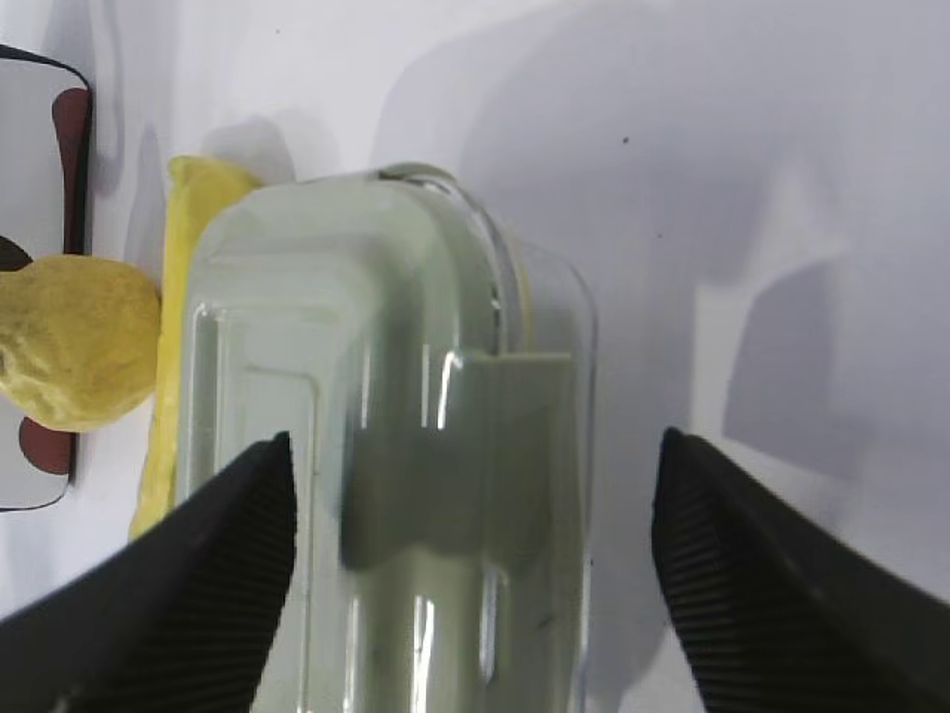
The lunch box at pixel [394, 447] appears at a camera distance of 0.12 m.
